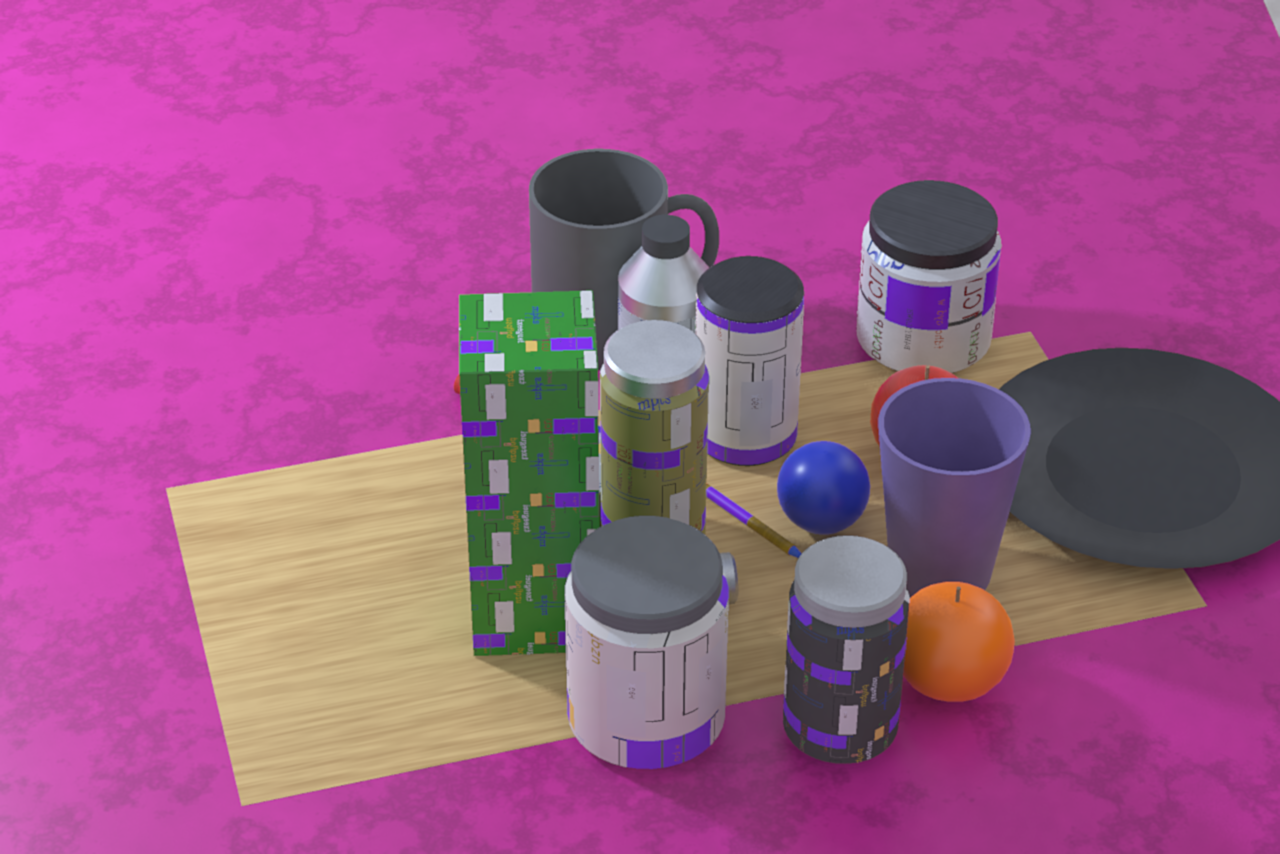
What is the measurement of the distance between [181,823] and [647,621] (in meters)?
0.283

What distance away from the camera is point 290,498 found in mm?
1723

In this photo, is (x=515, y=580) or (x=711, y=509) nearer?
(x=515, y=580)

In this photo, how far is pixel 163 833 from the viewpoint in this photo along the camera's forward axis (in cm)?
151.1

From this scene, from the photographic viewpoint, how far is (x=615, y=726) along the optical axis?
1.524m

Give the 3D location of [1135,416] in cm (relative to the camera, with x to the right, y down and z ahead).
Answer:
(31.8, -0.7, 177.9)

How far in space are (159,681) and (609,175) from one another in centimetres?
46.4

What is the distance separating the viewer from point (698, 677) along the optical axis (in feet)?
4.949

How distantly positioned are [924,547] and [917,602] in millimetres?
57

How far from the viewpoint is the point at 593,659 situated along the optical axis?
4.923 ft

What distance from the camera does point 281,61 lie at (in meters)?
2.108

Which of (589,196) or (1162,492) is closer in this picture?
(1162,492)

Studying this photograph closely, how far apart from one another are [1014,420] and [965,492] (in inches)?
2.59

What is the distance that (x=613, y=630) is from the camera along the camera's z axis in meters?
1.484

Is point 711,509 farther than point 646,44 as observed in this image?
No

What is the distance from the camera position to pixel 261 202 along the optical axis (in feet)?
6.451

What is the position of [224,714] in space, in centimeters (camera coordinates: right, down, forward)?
(-23.7, 16.4, 158.0)
